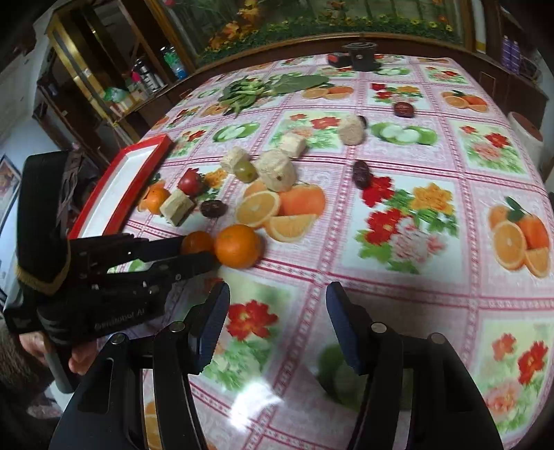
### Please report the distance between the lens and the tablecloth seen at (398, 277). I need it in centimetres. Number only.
12.9

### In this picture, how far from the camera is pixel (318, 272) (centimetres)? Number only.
15.3

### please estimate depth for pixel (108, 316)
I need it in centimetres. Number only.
7.8

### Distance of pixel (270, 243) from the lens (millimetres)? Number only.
179

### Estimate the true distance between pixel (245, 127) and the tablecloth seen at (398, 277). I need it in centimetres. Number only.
28.8

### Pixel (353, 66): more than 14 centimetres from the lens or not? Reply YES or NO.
YES

